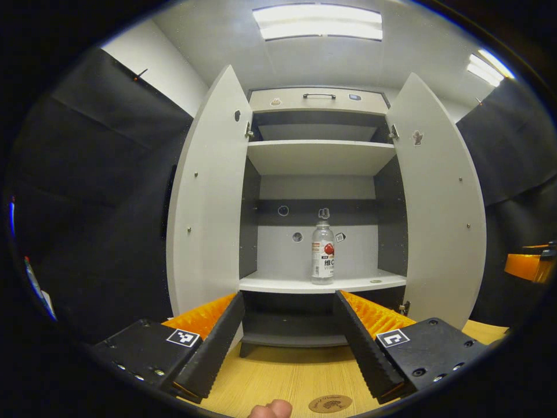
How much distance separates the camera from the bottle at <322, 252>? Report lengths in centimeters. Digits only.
43.8
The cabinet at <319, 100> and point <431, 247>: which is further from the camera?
cabinet at <319, 100>
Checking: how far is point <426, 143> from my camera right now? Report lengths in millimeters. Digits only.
286
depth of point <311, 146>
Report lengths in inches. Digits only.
19.4
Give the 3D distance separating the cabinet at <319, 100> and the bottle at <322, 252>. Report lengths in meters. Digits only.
0.526
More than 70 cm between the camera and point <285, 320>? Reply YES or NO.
NO
